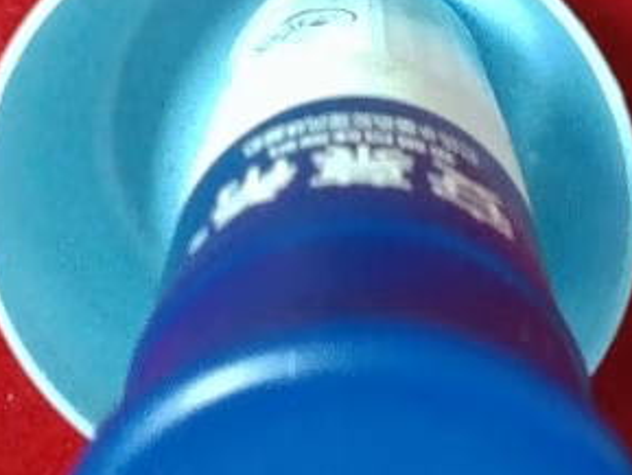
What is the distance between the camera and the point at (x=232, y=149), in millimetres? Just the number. 156
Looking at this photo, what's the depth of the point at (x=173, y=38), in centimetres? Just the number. 26.4
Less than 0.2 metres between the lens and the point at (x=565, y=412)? Yes.
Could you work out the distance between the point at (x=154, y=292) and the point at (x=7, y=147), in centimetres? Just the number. 5.9
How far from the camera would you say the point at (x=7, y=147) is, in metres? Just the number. 0.227
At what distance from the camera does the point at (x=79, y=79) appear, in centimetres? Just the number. 24.9
